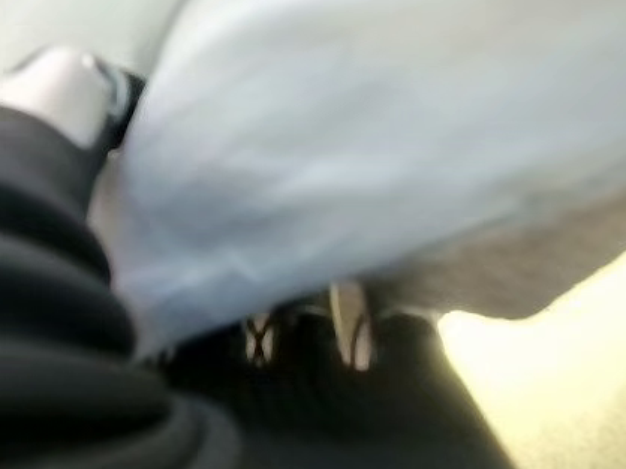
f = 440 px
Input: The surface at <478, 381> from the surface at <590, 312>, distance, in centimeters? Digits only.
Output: 11.7
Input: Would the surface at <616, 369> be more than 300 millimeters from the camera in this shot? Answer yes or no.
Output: Yes.
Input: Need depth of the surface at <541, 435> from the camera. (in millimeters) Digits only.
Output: 454
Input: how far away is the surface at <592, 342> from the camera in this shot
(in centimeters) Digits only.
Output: 44.9
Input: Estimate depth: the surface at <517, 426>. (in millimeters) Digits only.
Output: 458
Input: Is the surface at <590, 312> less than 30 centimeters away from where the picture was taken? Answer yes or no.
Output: No.
